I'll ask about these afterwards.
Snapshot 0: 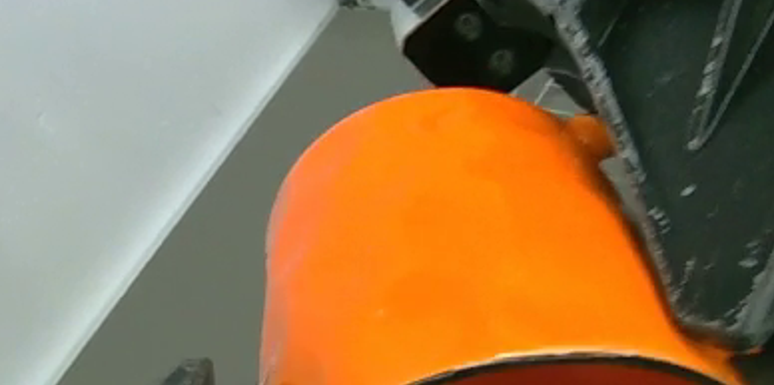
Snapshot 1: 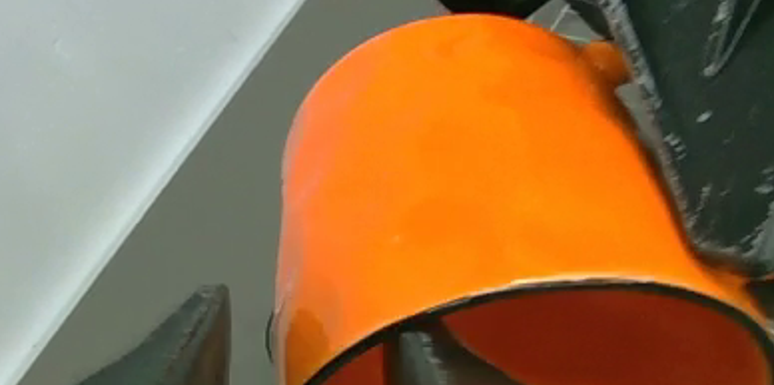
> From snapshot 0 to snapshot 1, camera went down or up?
down
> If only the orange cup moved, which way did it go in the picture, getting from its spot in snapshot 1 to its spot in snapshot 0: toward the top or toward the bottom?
toward the bottom
